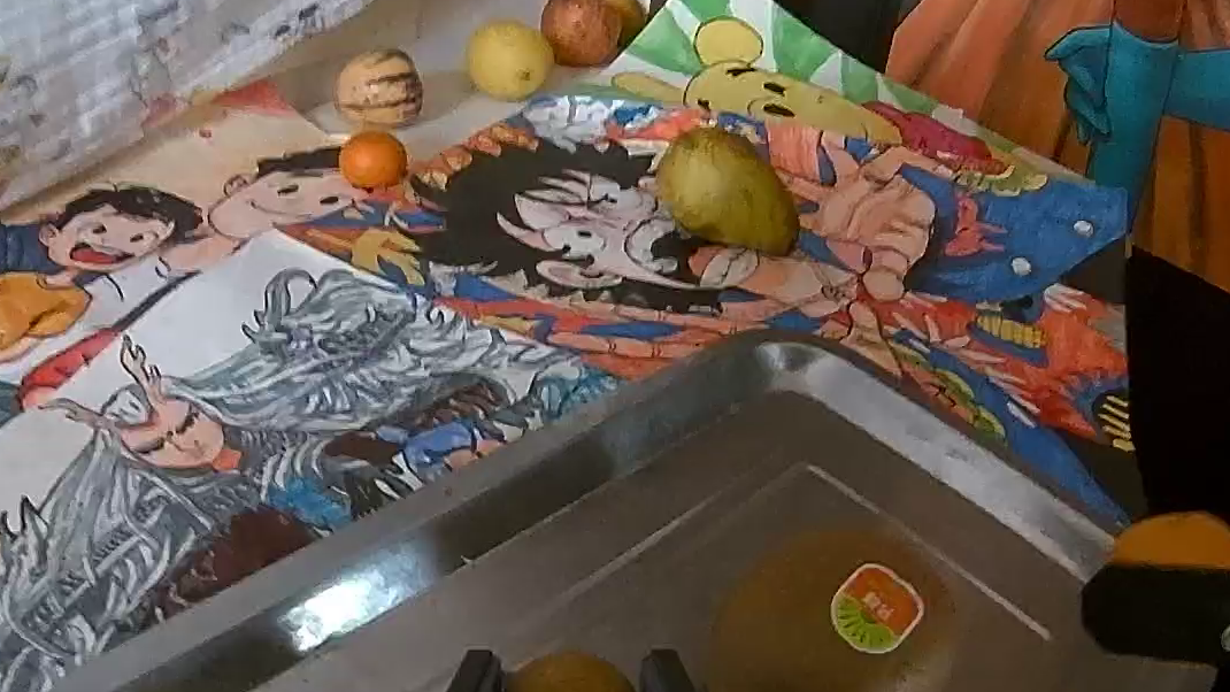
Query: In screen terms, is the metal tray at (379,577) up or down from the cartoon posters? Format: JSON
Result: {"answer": "down"}
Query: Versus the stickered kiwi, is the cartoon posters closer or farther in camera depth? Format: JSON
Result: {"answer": "farther"}
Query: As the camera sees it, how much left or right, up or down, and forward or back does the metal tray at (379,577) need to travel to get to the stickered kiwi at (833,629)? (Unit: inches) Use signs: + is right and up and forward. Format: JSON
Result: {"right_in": 4.1, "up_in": -0.2, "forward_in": -1.7}
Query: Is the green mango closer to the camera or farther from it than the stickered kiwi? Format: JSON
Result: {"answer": "farther"}
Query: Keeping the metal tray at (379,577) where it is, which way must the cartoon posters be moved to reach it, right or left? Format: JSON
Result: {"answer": "right"}
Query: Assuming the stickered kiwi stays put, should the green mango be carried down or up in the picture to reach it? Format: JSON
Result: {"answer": "down"}
